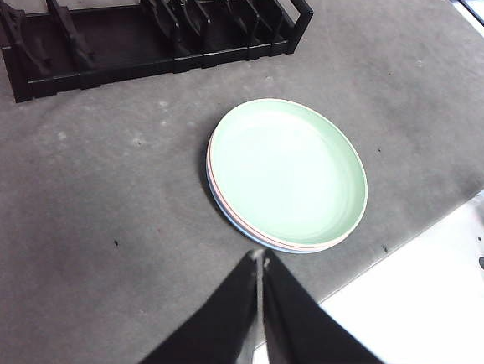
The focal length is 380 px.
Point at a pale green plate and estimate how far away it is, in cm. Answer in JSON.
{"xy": [290, 174], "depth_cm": 48.8}
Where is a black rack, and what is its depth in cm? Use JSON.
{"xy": [61, 49], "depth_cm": 46.9}
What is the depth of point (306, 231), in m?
0.449
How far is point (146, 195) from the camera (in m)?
0.416
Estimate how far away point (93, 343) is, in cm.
32.9
